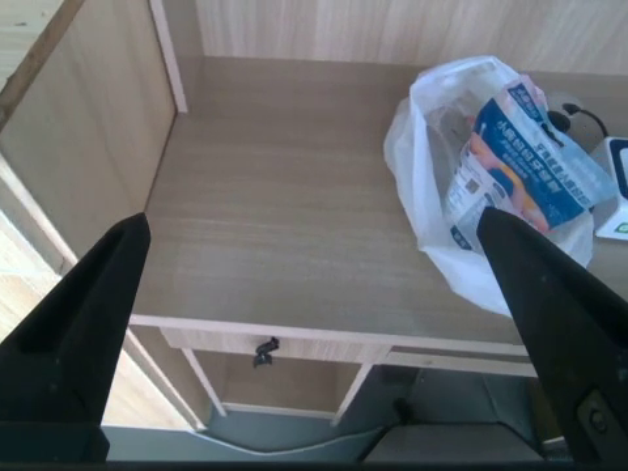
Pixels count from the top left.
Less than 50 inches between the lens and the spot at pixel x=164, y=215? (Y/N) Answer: Y
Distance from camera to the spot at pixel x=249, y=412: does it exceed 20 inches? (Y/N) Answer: Y
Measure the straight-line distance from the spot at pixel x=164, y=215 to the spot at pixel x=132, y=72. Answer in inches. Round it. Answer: 7
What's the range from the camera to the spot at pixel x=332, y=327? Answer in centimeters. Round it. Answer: 45
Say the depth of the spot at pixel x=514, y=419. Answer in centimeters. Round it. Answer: 111
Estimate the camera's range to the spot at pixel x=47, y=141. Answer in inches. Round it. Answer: 12
